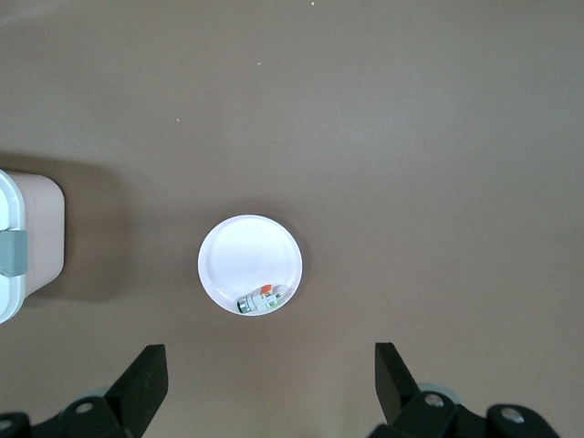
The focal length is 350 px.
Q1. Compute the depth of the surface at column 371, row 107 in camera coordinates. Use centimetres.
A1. 59.0 cm

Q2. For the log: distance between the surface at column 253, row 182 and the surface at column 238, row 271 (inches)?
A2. 6.4 in

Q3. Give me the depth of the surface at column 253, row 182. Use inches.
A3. 24.2 in

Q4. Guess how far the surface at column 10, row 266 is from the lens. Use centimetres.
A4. 48.3 cm

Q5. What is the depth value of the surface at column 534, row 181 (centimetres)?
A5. 60.3 cm

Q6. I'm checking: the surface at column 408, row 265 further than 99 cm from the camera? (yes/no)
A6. No

